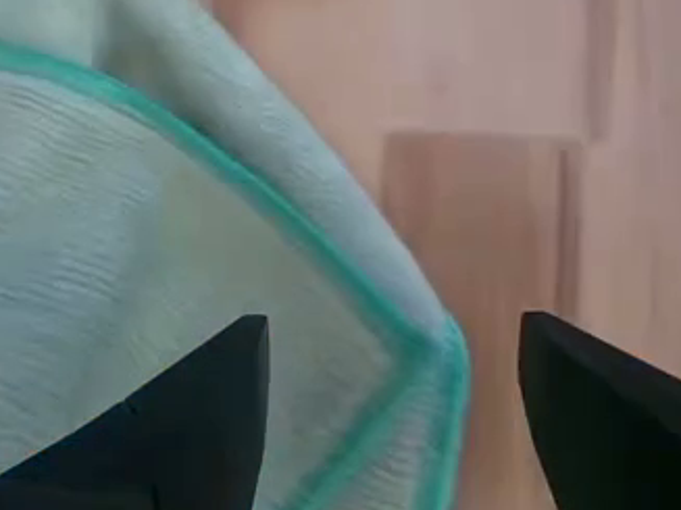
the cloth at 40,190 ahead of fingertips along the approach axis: 3.8 cm
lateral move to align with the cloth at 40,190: Left 7.2 cm
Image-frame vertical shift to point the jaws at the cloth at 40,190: Up
